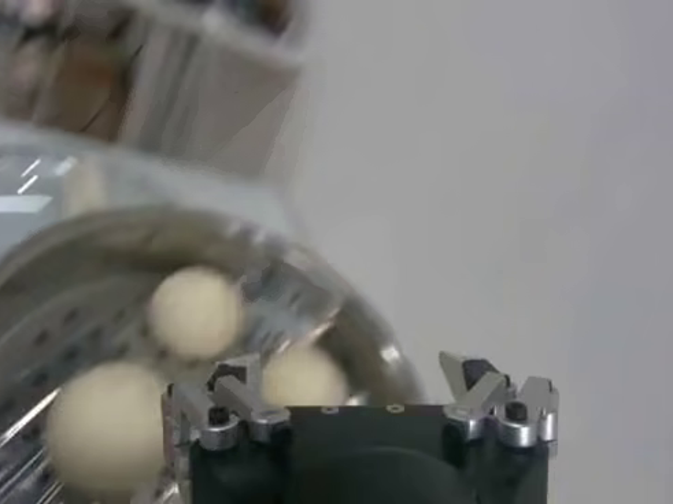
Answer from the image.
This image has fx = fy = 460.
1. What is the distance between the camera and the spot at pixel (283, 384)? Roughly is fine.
33 cm.
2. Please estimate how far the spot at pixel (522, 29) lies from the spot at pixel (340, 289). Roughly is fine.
38 cm.
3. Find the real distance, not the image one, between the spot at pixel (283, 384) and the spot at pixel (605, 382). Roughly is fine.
29 cm.
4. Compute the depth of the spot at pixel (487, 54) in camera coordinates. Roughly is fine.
56 cm.
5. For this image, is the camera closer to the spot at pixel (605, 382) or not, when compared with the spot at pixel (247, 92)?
Yep.
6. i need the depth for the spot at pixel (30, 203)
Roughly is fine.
59 cm.
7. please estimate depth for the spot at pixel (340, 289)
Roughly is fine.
40 cm.
